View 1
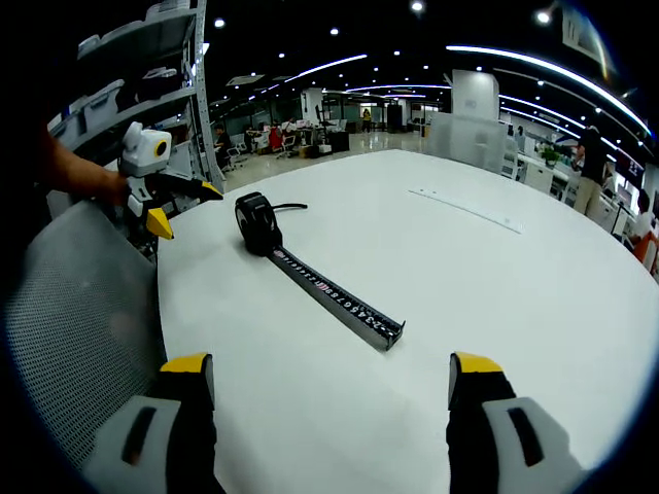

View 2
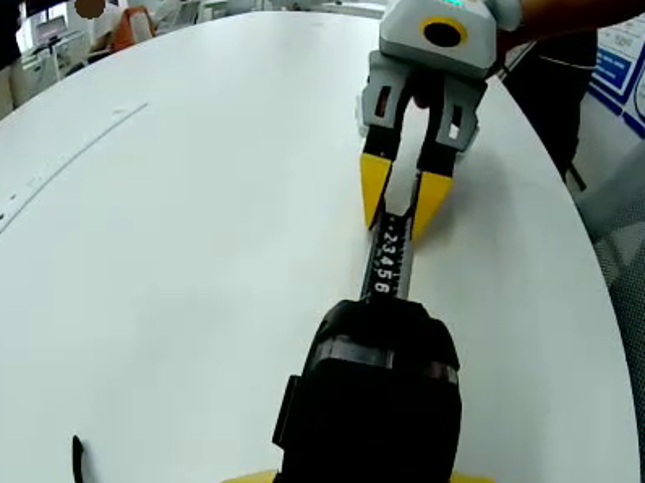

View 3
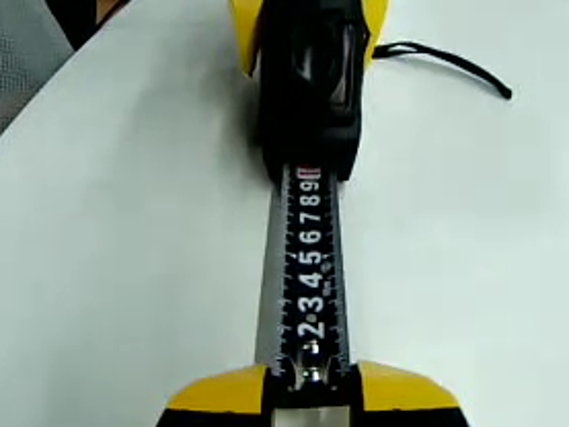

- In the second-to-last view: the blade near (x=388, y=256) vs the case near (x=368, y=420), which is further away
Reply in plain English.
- Between the blade near (x=388, y=256) and the case near (x=368, y=420), the greater distance from the camera belongs to the blade.
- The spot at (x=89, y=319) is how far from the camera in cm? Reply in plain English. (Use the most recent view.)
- The spot at (x=89, y=319) appears at a camera distance of 15.5cm.
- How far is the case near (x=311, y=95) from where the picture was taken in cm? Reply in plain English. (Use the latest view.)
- Relative to the camera, the case near (x=311, y=95) sits at a depth of 17.6cm.
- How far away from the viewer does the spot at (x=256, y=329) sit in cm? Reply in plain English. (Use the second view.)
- The range from the camera to the spot at (x=256, y=329) is 18.6cm.
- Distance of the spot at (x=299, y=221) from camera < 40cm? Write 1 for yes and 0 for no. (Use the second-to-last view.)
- 1
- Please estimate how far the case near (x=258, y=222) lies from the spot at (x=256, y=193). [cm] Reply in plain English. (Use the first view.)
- distance from the case near (x=258, y=222) to the spot at (x=256, y=193) is roughly 5.1cm
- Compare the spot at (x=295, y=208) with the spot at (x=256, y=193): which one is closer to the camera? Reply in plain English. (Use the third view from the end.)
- Comparing how far the spot at (x=295, y=208) and the spot at (x=256, y=193) are from the camera, the nearer is the spot at (x=256, y=193).
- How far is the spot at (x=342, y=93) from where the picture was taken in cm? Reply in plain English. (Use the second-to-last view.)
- The picture puts the spot at (x=342, y=93) at a depth of 45.7cm.
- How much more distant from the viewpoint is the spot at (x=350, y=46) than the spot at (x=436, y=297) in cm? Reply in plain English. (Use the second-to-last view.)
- The spot at (x=350, y=46) is more remote from the camera than the spot at (x=436, y=297) by 52.3cm.
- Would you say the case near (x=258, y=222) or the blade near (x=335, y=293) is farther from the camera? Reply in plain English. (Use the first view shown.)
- Ranking the case near (x=258, y=222) and the blade near (x=335, y=293) by depth, the farther comes out as the case.
